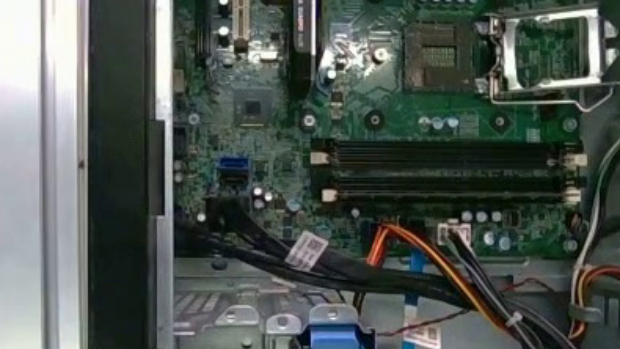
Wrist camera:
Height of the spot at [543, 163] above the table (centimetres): 2.3
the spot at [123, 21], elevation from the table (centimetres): 17.6
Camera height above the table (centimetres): 38.0
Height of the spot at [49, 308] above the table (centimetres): 0.0
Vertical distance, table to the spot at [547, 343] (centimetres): 7.6
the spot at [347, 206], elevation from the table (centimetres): 2.1
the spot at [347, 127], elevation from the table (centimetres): 1.7
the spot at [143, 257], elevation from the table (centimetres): 17.5
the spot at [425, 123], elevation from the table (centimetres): 1.7
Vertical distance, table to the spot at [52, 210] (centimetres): 0.0
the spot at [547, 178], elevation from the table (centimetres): 2.4
